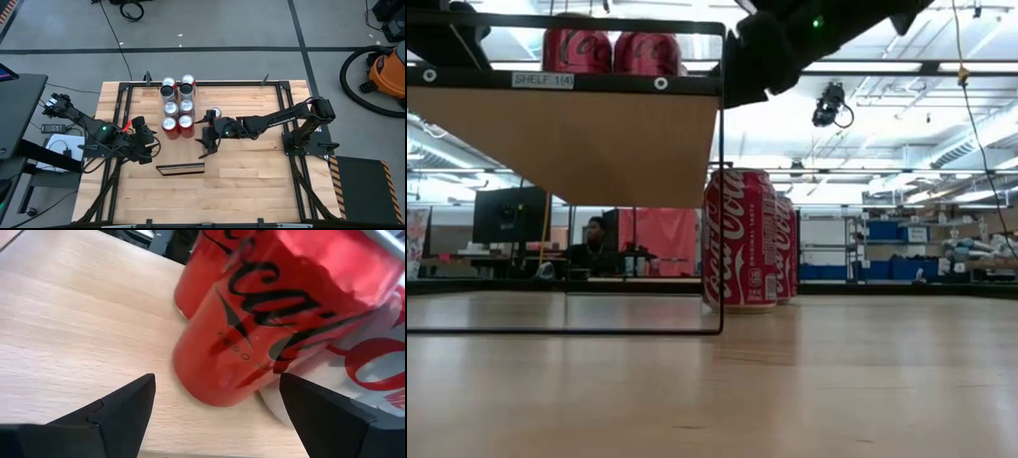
Prompt: what sideways move puts the gripper in line with the red can located at <253, 325> in inches?
Response: right: 0.5

Prompt: vertical offset, wrist-cam image, gripper line to the red can located at <253, 325>
Report lengths in inches.
Response: up: 1.2

